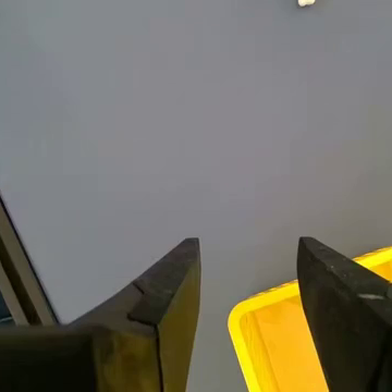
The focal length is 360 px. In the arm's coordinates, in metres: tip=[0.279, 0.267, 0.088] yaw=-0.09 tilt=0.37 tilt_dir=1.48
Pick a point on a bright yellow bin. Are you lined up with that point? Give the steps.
Bright yellow bin: at (288, 340)
Spot straight below the gripper: (237, 231)
Offset right in the picture ≈ 0.028 m
Offset up in the picture ≈ -0.061 m
Picture right, in the arm's axes = (cos(yaw), sin(yaw)) = (cos(-0.09), sin(-0.09)) = (0.996, -0.090)
Picture up, in the arm's axes = (-sin(yaw), cos(yaw)) = (0.090, 0.996)
Move = offset right × picture right + offset up × picture up = 0.028 × (0.996, -0.090) + (-0.061) × (0.090, 0.996) = (0.022, -0.063) m
Goal = tip + move = (0.279, 0.267) + (0.022, -0.063) = (0.301, 0.204) m
Length of the move = √(0.022² + (-0.063)²) = 0.067 m
Lined up (within 0.02 m)? 0.067 ≥ 0.02, so no
